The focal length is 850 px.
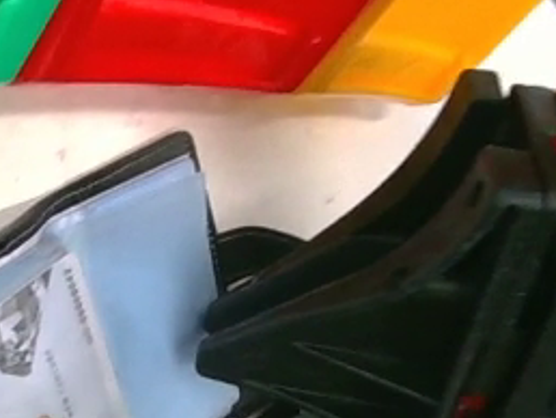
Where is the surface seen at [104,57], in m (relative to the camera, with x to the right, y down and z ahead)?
(-0.045, -0.039, 0.222)

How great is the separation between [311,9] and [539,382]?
0.133 meters

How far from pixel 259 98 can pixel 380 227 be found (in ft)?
0.301

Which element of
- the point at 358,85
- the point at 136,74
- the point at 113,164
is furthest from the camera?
the point at 358,85

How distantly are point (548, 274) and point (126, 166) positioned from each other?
0.425 feet

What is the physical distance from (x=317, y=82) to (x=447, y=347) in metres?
0.104

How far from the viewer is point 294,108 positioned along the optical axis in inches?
14.31

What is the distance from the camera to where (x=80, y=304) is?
0.242 meters

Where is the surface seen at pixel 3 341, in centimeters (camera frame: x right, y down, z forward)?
(-7.4, 3.5, 21.9)

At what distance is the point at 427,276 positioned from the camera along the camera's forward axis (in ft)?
0.780

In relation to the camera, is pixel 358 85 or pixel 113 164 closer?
pixel 113 164

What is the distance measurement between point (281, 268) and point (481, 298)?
7.5 centimetres

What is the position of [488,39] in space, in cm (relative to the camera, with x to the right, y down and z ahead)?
(8.4, -6.8, 38.3)

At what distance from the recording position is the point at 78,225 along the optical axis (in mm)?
250

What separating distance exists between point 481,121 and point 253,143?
0.336 ft

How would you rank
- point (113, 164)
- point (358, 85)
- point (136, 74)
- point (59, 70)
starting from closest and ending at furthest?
point (59, 70) → point (136, 74) → point (113, 164) → point (358, 85)

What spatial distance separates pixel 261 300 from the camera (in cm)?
29.1

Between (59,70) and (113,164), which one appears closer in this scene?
(59,70)

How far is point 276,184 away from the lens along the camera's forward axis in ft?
1.158

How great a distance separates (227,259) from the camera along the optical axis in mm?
316

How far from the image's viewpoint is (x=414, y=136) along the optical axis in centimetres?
45.6

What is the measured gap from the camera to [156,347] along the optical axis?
277mm
